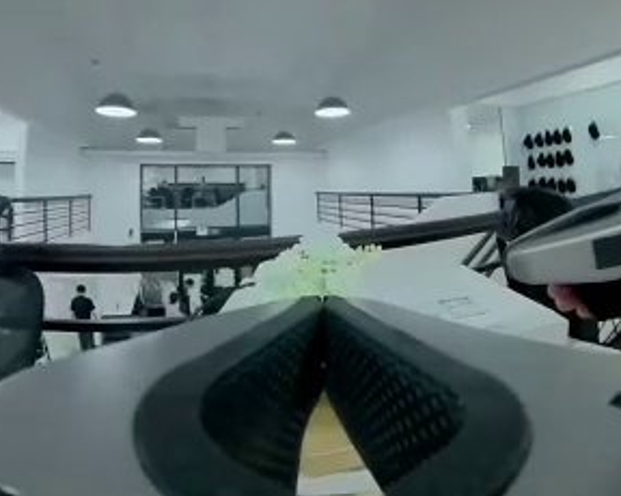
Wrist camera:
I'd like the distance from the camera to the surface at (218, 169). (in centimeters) Maybe 759.3 cm.
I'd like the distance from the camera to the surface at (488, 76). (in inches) Close to 125.6 in.
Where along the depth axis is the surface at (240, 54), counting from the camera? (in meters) I'd say 4.684 m.
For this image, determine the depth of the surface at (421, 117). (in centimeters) Depth: 491.1 cm.
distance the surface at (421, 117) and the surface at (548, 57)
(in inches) My estimate is 100.7 in.
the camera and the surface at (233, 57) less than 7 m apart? yes
